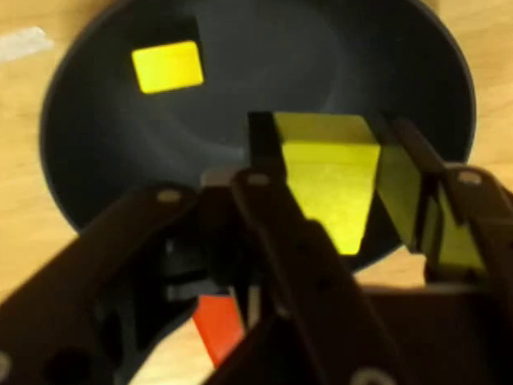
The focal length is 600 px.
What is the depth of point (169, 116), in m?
0.30
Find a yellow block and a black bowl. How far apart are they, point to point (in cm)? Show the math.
Yellow block: pixel (169, 70), depth ~ 25.9 cm
Black bowl: pixel (321, 41), depth ~ 28.0 cm
Gap in the image plane ~ 7.0 cm
Depth gap = 28.0 - 25.9 = 2.1 cm
Total distance = sqrt(gap in the image plane**2 + depth gap**2) = sqrt(7.0**2 + 2.1**2) = 7.3 cm
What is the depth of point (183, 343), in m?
0.42
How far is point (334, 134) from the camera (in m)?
0.16
